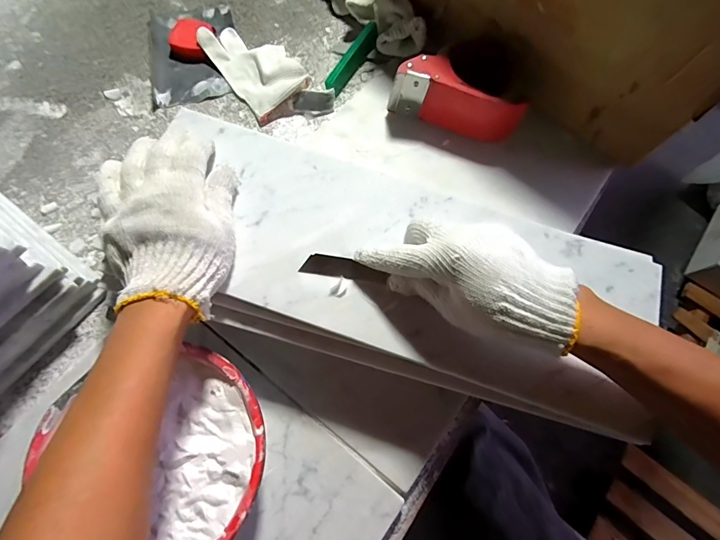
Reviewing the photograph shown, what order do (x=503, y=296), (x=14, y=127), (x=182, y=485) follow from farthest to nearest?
1. (x=14, y=127)
2. (x=182, y=485)
3. (x=503, y=296)

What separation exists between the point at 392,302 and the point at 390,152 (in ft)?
0.700

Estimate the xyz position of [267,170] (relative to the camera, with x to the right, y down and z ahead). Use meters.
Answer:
(-0.083, -0.090, 0.338)

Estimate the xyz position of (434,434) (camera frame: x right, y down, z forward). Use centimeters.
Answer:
(7.0, 15.5, 35.4)

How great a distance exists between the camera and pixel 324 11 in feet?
1.762

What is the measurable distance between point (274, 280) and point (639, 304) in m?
0.305

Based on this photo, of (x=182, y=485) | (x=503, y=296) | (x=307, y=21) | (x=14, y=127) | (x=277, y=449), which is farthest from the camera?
(x=307, y=21)

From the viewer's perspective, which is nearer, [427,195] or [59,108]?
[427,195]

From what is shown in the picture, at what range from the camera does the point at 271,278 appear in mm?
304

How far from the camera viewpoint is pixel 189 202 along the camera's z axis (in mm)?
275

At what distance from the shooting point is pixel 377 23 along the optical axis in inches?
19.90

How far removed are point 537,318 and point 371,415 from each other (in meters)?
0.186

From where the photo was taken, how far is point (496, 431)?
0.457 metres

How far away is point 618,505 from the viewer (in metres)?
0.911

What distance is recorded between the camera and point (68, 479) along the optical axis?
0.548 ft

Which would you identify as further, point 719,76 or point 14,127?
point 14,127

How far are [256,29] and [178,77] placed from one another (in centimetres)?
12.9

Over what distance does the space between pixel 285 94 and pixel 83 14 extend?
0.320 metres

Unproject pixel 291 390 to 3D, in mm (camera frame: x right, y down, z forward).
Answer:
(-63, 111, 348)

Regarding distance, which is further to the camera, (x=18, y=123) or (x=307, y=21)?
(x=307, y=21)

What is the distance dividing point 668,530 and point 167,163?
1.283 metres

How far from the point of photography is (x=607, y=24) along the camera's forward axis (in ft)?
1.209

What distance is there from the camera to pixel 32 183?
0.419 m
